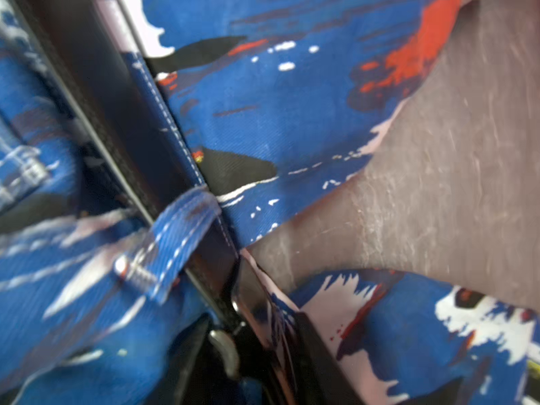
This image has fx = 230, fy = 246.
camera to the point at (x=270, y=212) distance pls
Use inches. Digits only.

5.1

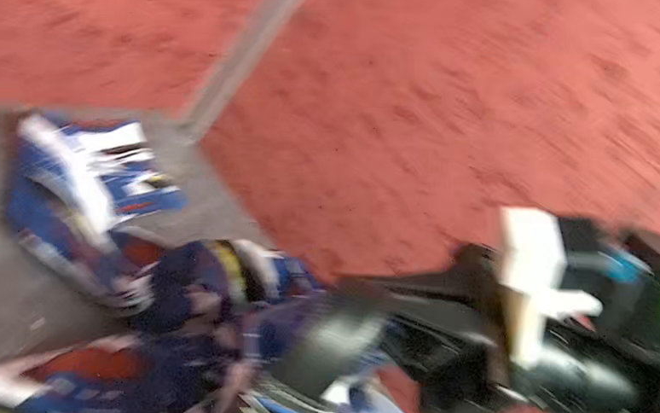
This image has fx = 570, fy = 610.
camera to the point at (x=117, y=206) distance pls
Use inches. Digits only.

25.3

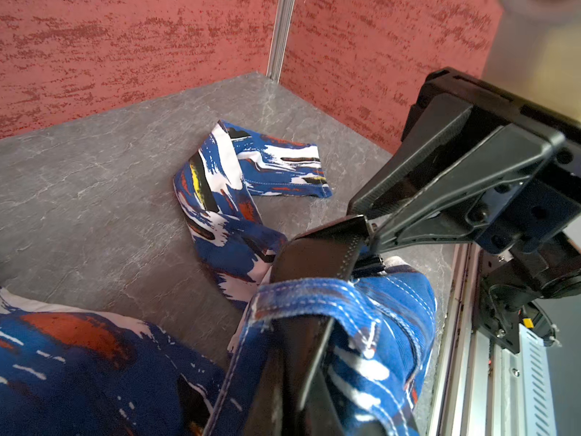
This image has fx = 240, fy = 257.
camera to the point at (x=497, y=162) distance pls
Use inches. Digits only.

4.4

